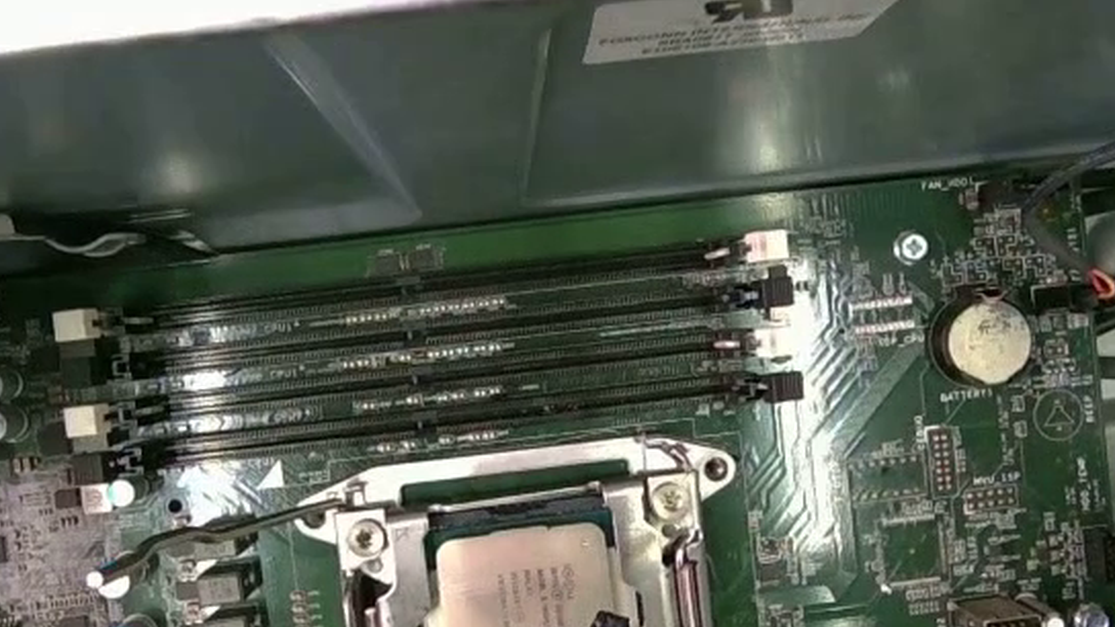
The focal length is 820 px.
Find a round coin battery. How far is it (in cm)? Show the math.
Pixel: (990, 341)
Edges: (929, 340), (1031, 340)
Size in pixels = 1031 - 929 = 102 px
True size ≈ 2.3 cm
Distance from the camera = focal length · true size / size in pixels = 820 · 2.3 / 102 = 18.5 cm
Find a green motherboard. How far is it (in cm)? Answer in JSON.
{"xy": [857, 464], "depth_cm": 19.4}
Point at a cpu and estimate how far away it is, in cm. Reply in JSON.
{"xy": [501, 589], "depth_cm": 18.4}
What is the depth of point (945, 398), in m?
0.195
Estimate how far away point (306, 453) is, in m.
0.190
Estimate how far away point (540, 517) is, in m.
0.186
